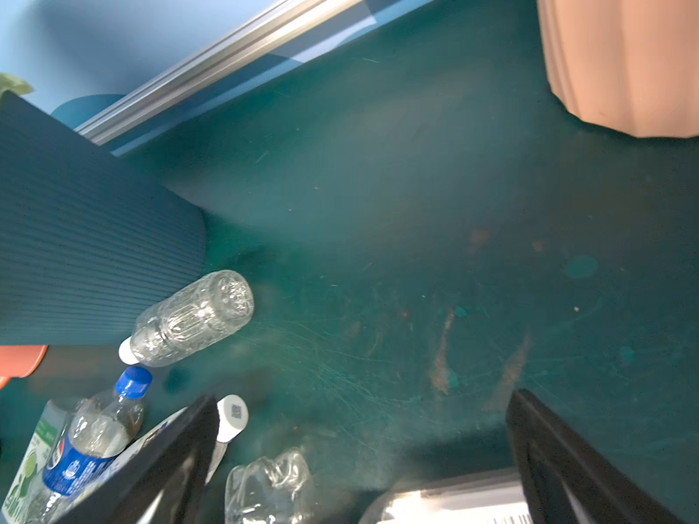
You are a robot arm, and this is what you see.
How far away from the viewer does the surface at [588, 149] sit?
Looking through the camera, the surface at [588, 149] is about 21.8 cm away.
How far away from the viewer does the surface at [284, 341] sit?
Looking through the camera, the surface at [284, 341] is about 29.8 cm away.
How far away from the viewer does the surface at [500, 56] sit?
Looking through the camera, the surface at [500, 56] is about 27.2 cm away.
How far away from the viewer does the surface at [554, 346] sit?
Looking through the camera, the surface at [554, 346] is about 19.8 cm away.
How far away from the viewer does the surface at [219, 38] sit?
Looking through the camera, the surface at [219, 38] is about 35.4 cm away.
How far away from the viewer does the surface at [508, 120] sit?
Looking through the camera, the surface at [508, 120] is about 25.2 cm away.
